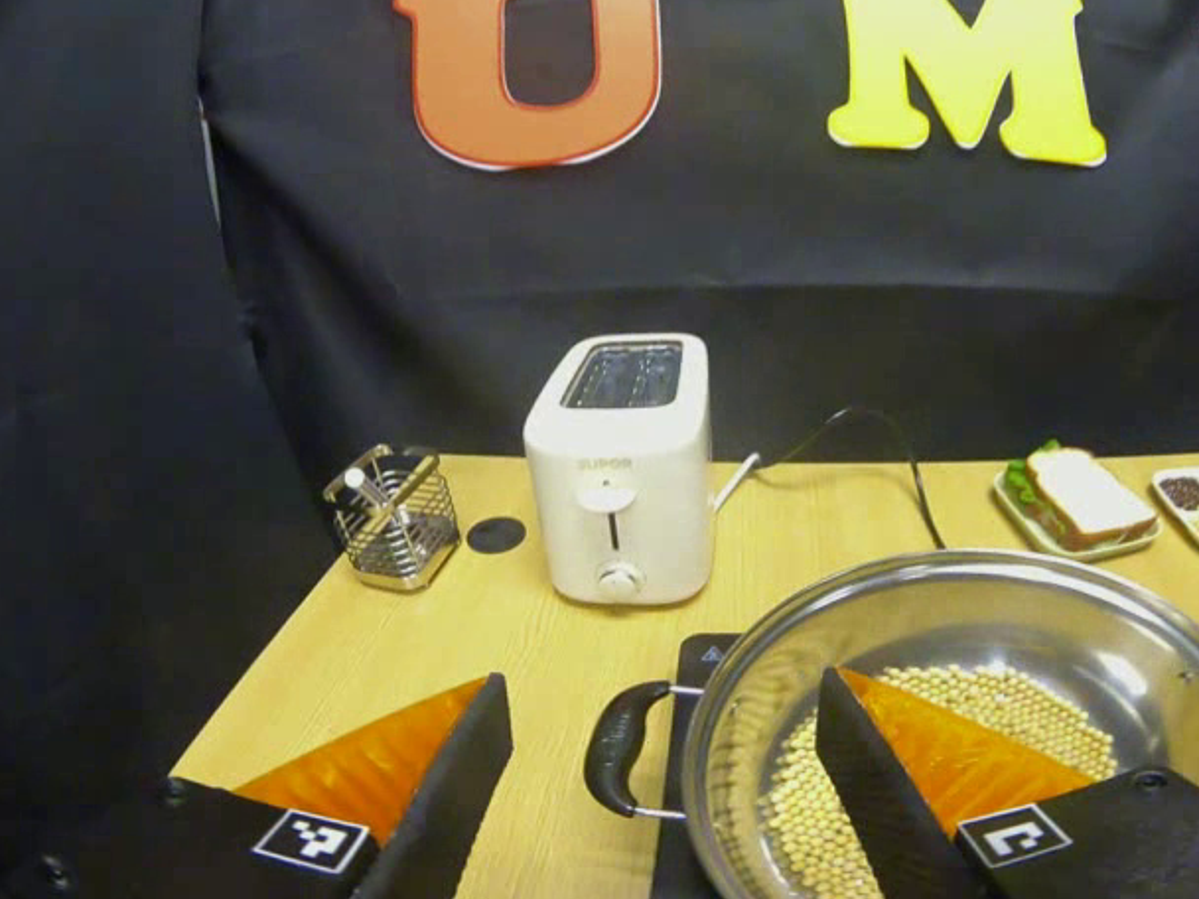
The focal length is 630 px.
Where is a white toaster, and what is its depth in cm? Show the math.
Pixel: (622, 426)
Opposite edges: (531, 471), (707, 467)
Span in the image = √((707 - 531)² + (471 - 467)²) = 176 px
True span ≈ 11.2 cm
Distance from the camera = focal length × true span / span in the image = 630 × 11.2 / 176 = 40.1 cm
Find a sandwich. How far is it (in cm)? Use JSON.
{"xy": [1067, 495], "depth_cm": 47.7}
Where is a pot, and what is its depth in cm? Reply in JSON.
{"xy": [1034, 614], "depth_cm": 29.6}
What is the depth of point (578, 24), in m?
0.510
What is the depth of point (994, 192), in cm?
56.7
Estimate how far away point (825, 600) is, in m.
0.293
